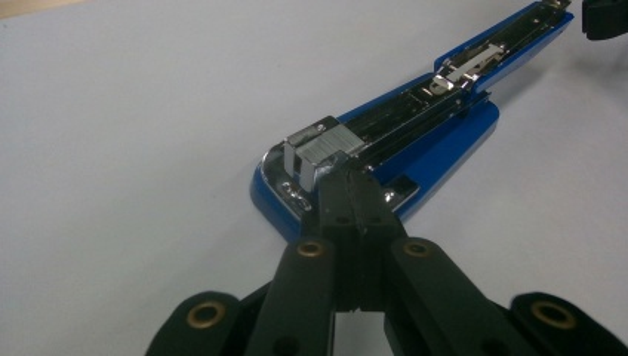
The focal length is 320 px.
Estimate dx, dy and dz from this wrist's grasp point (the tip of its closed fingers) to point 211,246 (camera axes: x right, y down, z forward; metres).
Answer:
(-0.049, 0.019, 0.007)

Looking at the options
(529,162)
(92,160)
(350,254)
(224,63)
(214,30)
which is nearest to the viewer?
(350,254)

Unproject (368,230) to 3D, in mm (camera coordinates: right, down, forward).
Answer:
(13, 13, 76)

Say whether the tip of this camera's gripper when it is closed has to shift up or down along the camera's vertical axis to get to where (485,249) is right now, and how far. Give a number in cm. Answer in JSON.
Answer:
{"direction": "down", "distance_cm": 2.3}

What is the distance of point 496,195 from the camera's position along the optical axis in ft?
0.482

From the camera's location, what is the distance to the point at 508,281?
4.76 inches

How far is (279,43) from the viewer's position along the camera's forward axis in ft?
0.695

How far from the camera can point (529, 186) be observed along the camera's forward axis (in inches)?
5.99

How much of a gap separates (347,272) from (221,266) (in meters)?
0.057

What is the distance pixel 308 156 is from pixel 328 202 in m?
0.015

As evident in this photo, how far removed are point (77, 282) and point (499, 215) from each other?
0.544 ft

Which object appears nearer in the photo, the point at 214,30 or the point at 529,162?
the point at 529,162

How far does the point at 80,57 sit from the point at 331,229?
195mm

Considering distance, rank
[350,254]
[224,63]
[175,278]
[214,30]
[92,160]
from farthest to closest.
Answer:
1. [214,30]
2. [224,63]
3. [92,160]
4. [175,278]
5. [350,254]

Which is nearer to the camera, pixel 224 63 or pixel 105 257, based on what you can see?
pixel 105 257

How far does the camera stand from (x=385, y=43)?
223mm

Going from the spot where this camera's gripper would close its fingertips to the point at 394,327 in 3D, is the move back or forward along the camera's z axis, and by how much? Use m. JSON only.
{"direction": "back", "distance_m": 0.042}

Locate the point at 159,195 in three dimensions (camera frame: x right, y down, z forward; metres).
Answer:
(-0.063, 0.007, 0.132)

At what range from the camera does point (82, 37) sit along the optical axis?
7.79 inches

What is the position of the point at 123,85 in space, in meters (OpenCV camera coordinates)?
(-0.102, -0.050, 0.173)

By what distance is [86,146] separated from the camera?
14.5cm

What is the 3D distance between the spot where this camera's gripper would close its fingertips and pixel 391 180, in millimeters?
27

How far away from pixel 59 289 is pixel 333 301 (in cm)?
9.9

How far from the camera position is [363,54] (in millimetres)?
213

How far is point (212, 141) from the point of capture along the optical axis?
15.3 cm

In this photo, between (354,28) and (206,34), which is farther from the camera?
(354,28)

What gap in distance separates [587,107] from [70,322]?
0.279 meters
